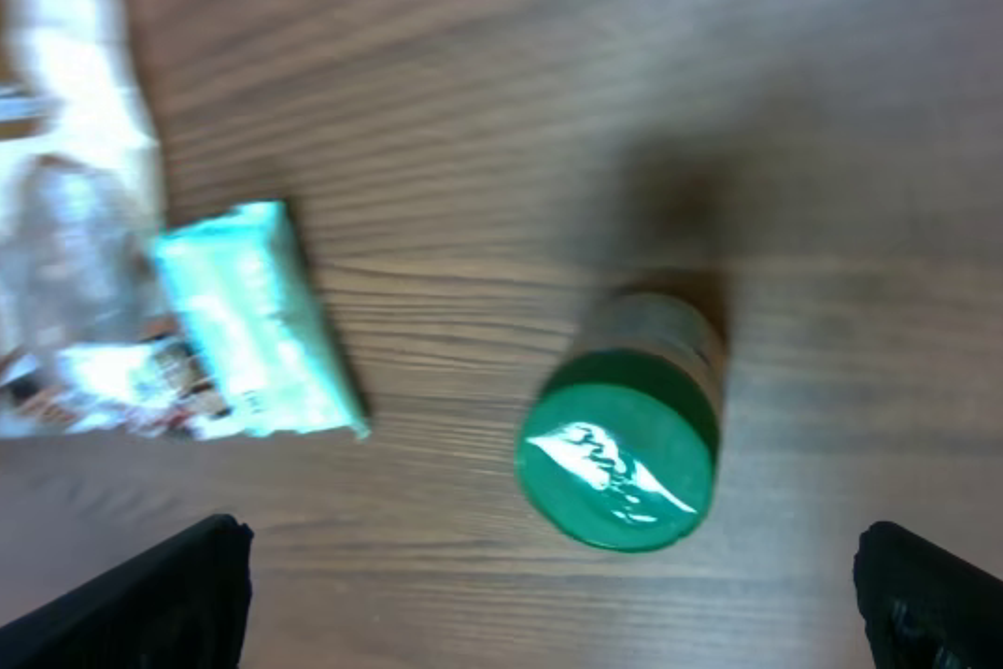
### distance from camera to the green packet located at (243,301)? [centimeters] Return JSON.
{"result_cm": 28.0}

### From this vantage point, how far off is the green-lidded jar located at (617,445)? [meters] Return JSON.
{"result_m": 0.176}

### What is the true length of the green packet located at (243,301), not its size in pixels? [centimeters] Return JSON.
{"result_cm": 11.5}

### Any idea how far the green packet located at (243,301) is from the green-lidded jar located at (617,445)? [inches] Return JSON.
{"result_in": 7.9}

